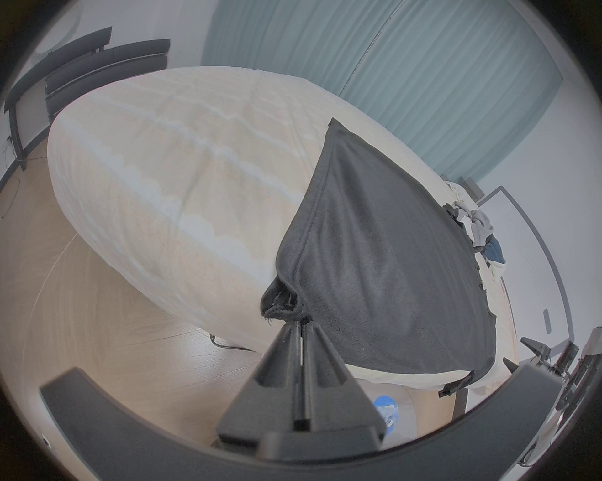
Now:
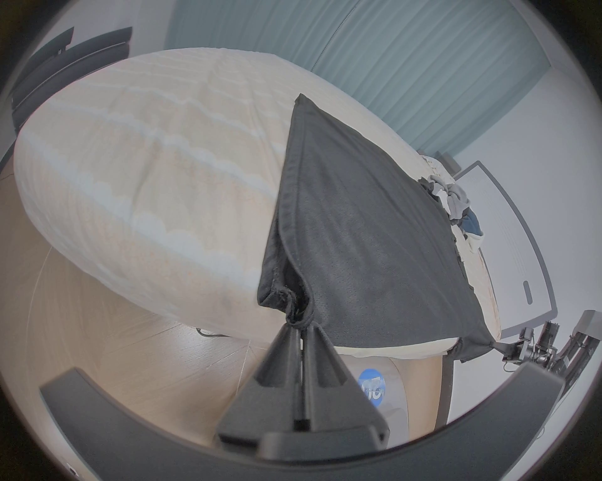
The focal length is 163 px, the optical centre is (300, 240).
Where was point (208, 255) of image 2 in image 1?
[255, 264]
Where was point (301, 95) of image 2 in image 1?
[333, 119]
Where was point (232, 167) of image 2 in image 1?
[278, 183]
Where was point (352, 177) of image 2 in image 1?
[385, 201]
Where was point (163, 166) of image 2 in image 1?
[213, 173]
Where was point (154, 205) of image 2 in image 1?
[204, 209]
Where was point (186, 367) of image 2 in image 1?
[194, 373]
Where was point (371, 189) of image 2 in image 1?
[402, 214]
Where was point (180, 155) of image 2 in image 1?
[230, 166]
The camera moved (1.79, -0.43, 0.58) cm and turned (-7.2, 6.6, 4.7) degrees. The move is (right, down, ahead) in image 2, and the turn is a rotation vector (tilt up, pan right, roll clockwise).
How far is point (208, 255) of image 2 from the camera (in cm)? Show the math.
Match in image 1: (255, 264)
Lens distortion: too large to triangulate
Depth by eye ~ 9.6 cm
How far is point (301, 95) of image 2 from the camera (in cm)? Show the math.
Match in image 1: (333, 119)
Lens distortion: too large to triangulate
Depth by eye ~ 28.9 cm
